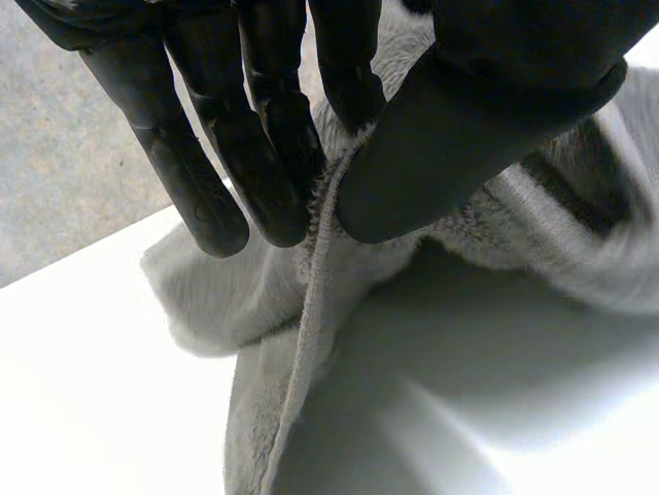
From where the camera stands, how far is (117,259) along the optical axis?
569mm

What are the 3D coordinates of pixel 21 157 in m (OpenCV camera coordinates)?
(-0.479, -0.145, 0.620)

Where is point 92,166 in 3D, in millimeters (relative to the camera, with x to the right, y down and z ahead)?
(-394, -140, 664)

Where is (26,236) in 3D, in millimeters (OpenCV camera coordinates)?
(-494, -23, 650)

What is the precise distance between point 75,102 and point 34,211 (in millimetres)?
187

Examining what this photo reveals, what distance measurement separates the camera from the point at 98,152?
662mm

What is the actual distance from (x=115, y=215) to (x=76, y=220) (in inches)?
2.36

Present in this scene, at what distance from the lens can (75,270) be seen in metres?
0.595

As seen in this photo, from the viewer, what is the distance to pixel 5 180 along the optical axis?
0.620 meters

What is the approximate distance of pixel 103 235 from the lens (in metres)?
0.697

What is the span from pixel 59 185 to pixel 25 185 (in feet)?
0.148

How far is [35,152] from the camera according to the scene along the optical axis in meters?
0.626

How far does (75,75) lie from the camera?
621 millimetres

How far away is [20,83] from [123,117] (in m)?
0.139

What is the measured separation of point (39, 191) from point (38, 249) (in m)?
0.096

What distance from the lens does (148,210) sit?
2.356 feet

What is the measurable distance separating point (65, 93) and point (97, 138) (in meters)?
0.076

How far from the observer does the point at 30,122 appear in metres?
0.613
